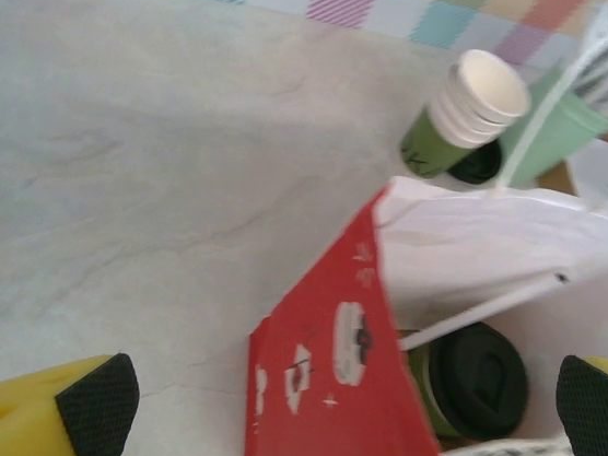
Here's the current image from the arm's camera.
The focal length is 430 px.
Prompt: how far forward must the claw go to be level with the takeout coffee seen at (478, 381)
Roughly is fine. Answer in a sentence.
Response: It's 159 millimetres.

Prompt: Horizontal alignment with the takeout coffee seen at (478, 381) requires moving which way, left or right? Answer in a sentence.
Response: I'd say right.

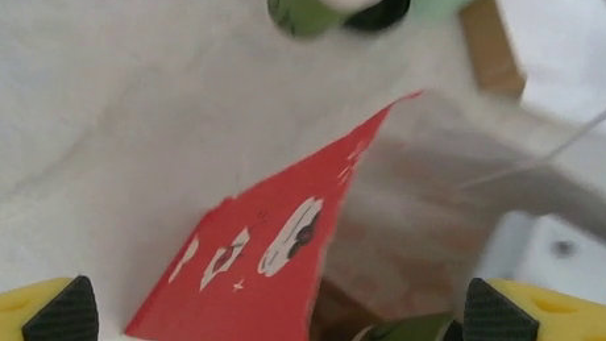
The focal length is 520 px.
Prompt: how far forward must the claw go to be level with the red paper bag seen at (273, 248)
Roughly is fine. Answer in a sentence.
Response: It's 100 millimetres.

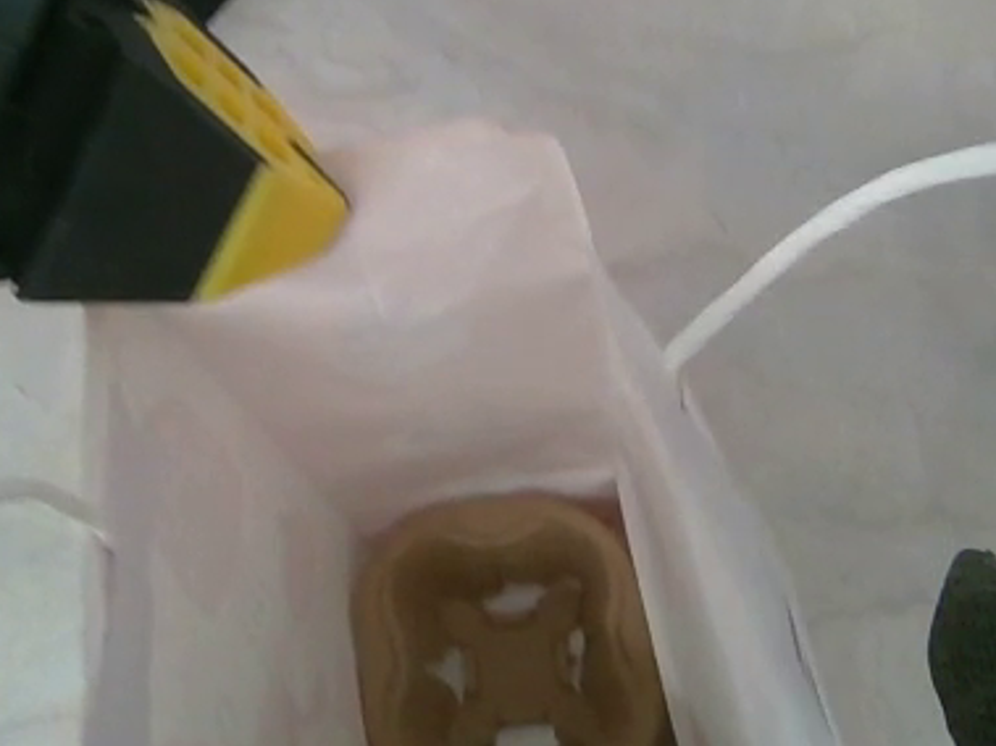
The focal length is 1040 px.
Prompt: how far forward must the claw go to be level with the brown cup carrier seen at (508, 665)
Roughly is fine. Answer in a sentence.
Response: It's 206 millimetres.

